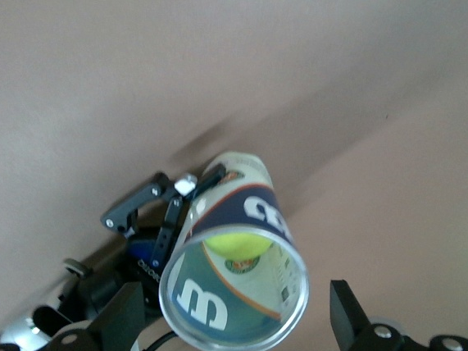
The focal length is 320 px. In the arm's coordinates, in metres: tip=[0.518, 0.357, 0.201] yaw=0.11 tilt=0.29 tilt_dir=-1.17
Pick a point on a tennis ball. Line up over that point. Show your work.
Tennis ball: at (237, 243)
Going straight down, the gripper lands at: (235, 236)
Gap right in the image ≈ 0.001 m
Gap up in the image ≈ -0.006 m
Image right, in the arm's axes = (cos(yaw), sin(yaw)) = (cos(0.11), sin(0.11)) = (0.994, 0.110)
Image up, in the arm's axes = (-sin(yaw), cos(yaw)) = (-0.110, 0.994)
Move = gap right * image right + gap up * image up = 0.001 * (0.994, 0.110) + (-0.006) * (-0.110, 0.994) = (0.002, -0.006) m
Target = tip + move = (0.518, 0.357) + (0.002, -0.006) = (0.520, 0.351) m
Length of the move = sqrt(0.002^2 + (-0.006)^2) = 0.006 m
Lined up to begin with (within 0.02 m)? 0.006 < 0.02, so yes
